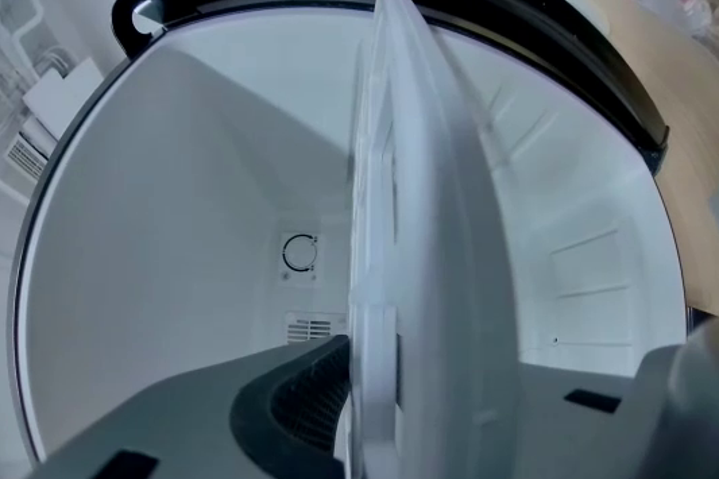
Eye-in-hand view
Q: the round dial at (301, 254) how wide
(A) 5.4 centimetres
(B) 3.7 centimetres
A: B
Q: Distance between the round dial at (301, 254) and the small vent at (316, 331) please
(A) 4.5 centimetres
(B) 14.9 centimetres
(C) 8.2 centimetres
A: C
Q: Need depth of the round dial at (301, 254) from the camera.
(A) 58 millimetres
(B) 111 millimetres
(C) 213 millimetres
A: C
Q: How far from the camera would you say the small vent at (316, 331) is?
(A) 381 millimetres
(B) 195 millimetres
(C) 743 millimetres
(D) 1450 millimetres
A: B
